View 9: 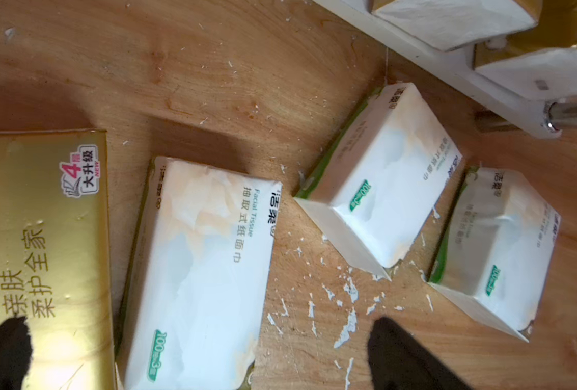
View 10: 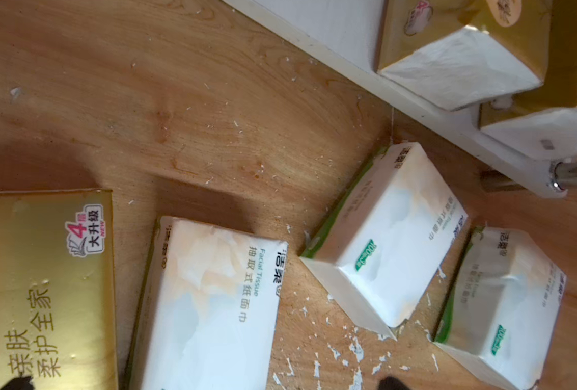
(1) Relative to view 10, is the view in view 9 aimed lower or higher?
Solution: Lower.
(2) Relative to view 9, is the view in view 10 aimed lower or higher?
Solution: Higher.
